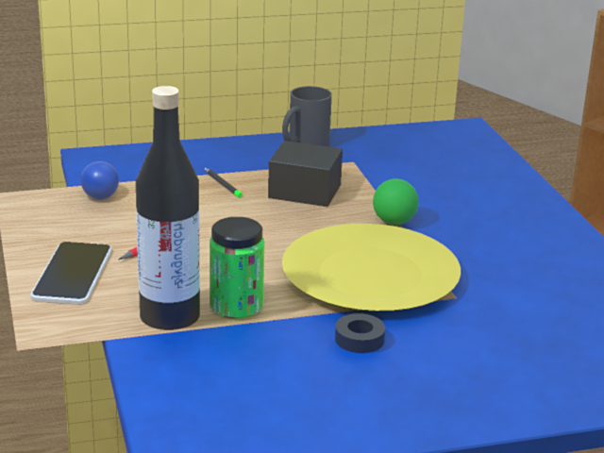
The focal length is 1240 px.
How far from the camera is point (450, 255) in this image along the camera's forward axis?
169.9 cm

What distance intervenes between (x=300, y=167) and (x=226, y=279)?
1.156ft

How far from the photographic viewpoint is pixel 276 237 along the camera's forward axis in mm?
1764

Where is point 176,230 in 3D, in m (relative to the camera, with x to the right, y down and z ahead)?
(-0.149, 0.005, 1.475)

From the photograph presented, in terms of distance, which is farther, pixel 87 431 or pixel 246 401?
pixel 87 431

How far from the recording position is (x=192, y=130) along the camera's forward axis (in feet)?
7.300

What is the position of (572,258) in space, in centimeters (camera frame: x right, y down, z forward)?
(37.9, 4.4, 173.8)

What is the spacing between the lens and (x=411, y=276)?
166.8 cm

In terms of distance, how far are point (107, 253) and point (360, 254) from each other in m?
0.347

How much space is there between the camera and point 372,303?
158.5cm

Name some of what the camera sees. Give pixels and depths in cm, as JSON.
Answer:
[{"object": "bottle", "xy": [168, 224], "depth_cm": 146.8}, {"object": "plate", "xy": [371, 266], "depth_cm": 168.8}]

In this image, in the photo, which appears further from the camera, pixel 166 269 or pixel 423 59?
pixel 423 59

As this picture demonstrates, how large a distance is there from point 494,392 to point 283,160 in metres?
0.561

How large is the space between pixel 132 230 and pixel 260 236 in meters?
0.304

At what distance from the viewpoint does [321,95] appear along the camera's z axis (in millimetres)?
2045

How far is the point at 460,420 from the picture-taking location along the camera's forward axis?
54.64 inches

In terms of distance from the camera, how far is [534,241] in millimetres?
1780

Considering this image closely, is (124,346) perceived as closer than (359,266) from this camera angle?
Yes
